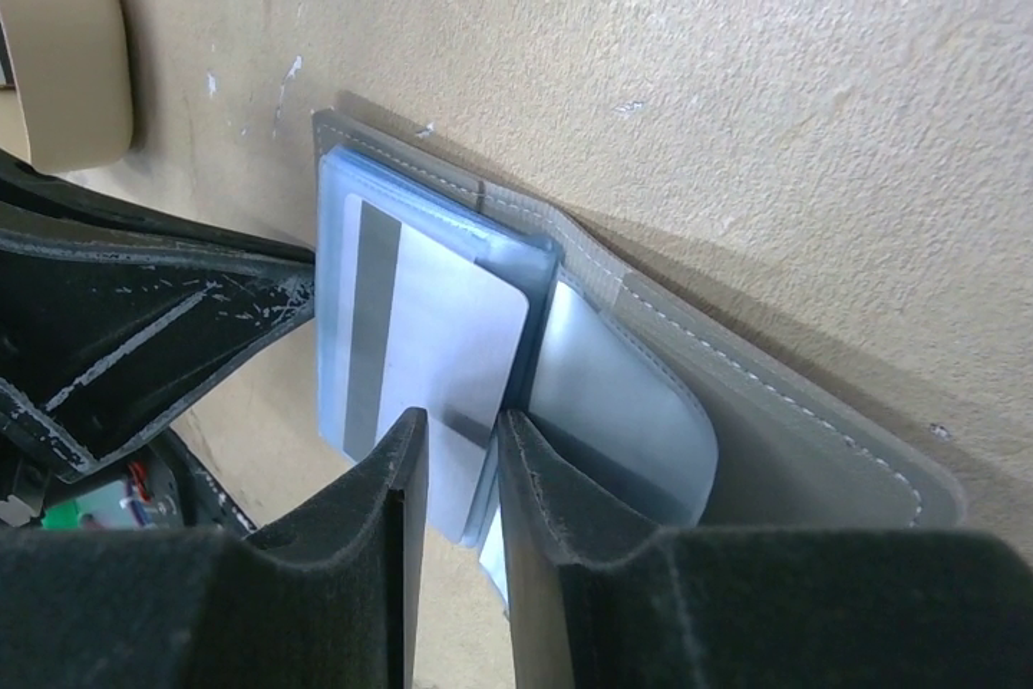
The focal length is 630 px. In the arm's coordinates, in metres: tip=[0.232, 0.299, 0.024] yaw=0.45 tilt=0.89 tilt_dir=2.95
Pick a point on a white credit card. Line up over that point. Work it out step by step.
White credit card: at (422, 316)
Spot straight below the gripper: (461, 418)
Offset right in the picture ~ -0.010 m
Offset up in the picture ~ 0.024 m
Picture right, in the arm's axes = (cos(yaw), sin(yaw)) = (cos(0.45), sin(0.45)) = (0.900, 0.435)
Picture up, in the arm's axes = (-sin(yaw), cos(yaw)) = (-0.435, 0.900)
Move = offset right * picture right + offset up * picture up = -0.010 * (0.900, 0.435) + 0.024 * (-0.435, 0.900) = (-0.019, 0.017) m
Goal = tip + move = (0.232, 0.299) + (-0.019, 0.017) = (0.213, 0.316) m
Length of the move = sqrt((-0.019)**2 + 0.017**2) = 0.025 m
Lined up to begin with (within 0.02 m)? 0.025 >= 0.02, so no
